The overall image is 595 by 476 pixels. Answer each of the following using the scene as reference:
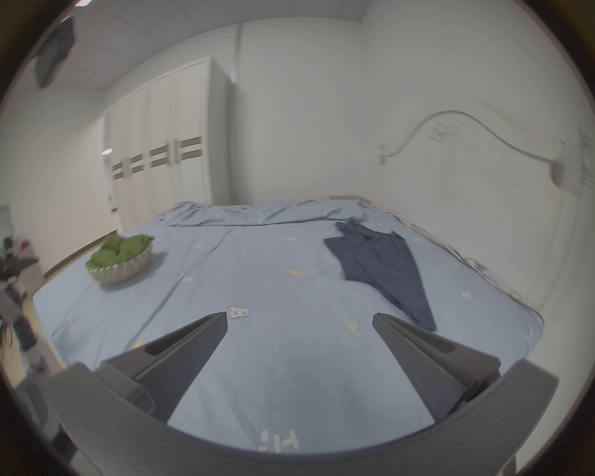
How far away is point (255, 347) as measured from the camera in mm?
239

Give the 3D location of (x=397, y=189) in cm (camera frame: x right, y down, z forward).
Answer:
(71.2, -34.6, 100.2)

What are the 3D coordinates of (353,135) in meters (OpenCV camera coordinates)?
(0.645, -1.187, 1.606)

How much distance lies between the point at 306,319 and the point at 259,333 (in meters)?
0.097

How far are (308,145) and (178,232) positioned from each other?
1.573 metres

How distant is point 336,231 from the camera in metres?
0.786

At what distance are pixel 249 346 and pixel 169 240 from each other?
0.727 meters

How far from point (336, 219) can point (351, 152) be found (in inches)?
48.24

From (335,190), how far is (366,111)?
38.71 inches

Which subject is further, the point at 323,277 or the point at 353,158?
the point at 353,158

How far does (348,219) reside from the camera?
0.927 metres

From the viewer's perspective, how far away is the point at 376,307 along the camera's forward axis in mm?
320

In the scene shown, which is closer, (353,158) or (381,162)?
(381,162)

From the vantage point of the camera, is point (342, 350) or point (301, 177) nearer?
point (342, 350)

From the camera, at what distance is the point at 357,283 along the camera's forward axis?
405mm

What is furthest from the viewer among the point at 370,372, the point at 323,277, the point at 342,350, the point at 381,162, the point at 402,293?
the point at 381,162

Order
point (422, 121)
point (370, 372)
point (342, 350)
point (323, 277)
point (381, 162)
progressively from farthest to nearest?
point (381, 162) → point (422, 121) → point (323, 277) → point (342, 350) → point (370, 372)

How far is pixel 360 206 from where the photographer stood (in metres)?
1.158

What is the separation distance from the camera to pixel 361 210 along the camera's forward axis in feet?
3.449

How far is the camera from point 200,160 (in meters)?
1.254

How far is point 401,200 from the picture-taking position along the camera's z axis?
0.968 metres

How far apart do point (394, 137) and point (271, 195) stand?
4.632 feet

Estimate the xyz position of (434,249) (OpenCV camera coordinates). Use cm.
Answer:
(59.4, 4.8, 56.2)
